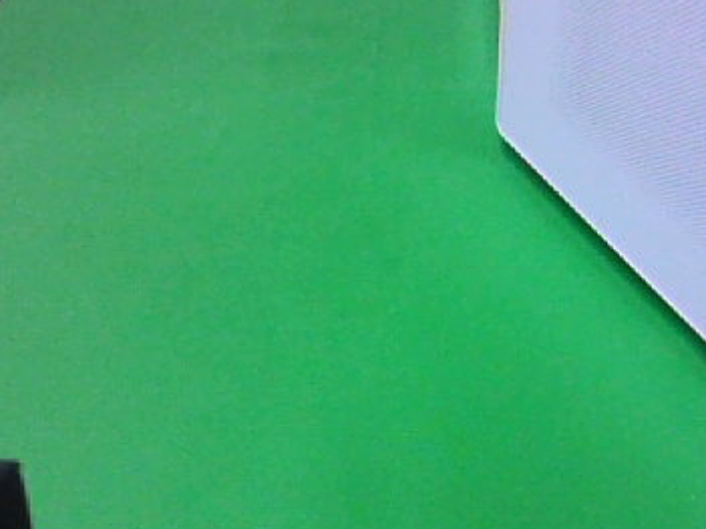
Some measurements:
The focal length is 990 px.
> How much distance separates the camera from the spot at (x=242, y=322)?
48.4 cm
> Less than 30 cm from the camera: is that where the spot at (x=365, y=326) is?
no
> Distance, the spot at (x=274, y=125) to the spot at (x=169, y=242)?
10.2 cm
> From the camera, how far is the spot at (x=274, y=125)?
58.3 cm
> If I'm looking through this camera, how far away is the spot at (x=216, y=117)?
59.3 cm
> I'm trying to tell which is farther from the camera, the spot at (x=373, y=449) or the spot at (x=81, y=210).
the spot at (x=81, y=210)
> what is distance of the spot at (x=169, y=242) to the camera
52.8 cm
